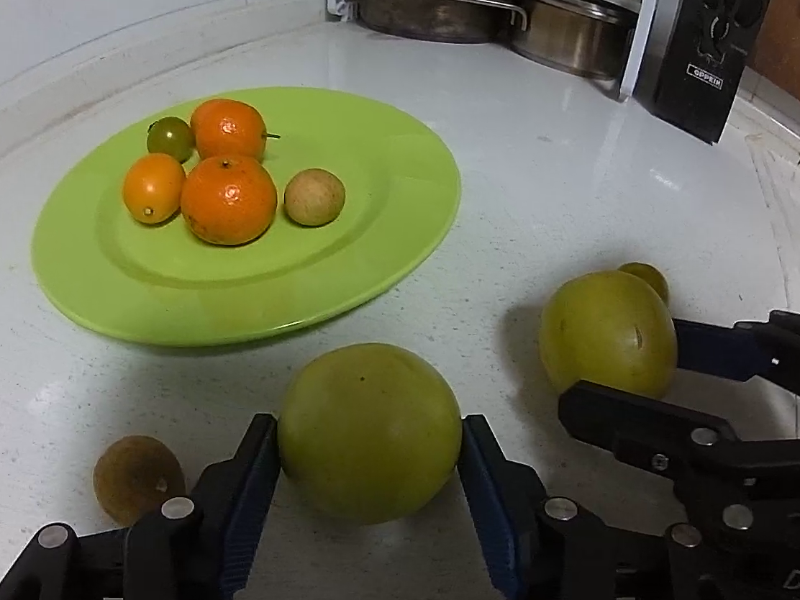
**Question:** The pale brown round fruit at (x=315, y=195) or the big green fruit at (x=371, y=422): which is more compact in the real world?
A: the pale brown round fruit
B: the big green fruit
**Answer:** A

**Question:** To land on the big green fruit at (x=371, y=422), should the green plate at (x=127, y=280) move up or down on screen?
A: down
B: up
**Answer:** A

**Question:** left or right: which way does the big green fruit at (x=371, y=422) go to reach the smaller orange fruit at (x=151, y=188)?
A: right
B: left
**Answer:** B

